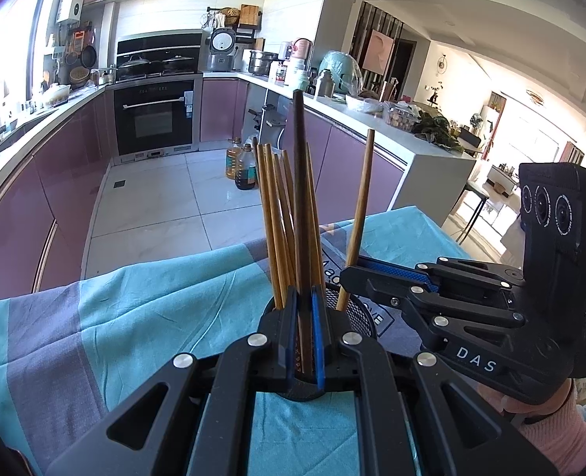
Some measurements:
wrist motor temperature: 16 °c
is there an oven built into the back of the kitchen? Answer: yes, there is
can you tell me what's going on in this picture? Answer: a black gripper is reaching over a striped cloth toward a black mesh holder full of wooden sticks, with a kitchen in the background.
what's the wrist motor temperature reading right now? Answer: 16 °c
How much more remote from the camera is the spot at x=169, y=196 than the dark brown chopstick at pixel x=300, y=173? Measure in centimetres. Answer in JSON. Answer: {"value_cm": 144}
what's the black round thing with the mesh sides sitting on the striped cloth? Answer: it's a mesh holder, like a pen cup.
